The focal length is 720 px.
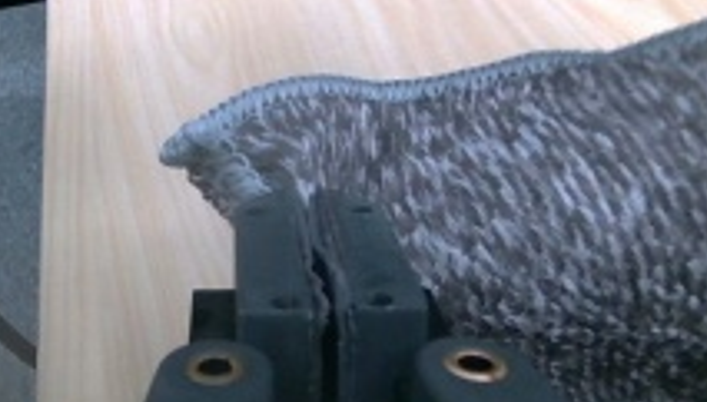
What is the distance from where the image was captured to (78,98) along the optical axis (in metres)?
0.281

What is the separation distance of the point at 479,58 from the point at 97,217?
0.162m

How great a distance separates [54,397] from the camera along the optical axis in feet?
0.627

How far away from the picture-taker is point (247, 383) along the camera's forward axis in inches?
2.69

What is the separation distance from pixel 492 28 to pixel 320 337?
252mm

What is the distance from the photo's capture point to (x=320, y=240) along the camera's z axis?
0.097 m

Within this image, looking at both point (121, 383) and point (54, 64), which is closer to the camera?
point (121, 383)

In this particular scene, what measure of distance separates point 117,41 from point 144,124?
60 mm

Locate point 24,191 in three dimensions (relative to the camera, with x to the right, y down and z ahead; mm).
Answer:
(-579, -18, 1198)

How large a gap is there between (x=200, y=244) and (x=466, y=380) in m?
0.170

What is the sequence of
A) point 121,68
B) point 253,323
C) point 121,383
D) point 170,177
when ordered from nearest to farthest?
1. point 253,323
2. point 121,383
3. point 170,177
4. point 121,68

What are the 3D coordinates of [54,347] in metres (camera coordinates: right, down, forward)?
(-0.088, 0.043, 0.202)

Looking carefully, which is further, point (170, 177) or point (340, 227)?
point (170, 177)

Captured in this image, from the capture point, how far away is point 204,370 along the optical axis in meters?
0.072

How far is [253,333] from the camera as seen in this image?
0.080 m

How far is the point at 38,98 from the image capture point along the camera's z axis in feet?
4.521

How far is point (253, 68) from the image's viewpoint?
29.5 centimetres
